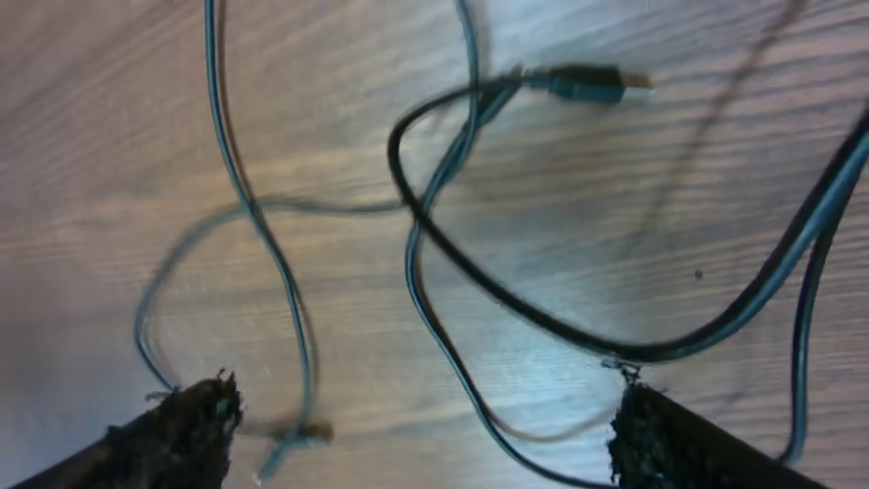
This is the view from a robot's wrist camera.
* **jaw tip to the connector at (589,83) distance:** 153 mm
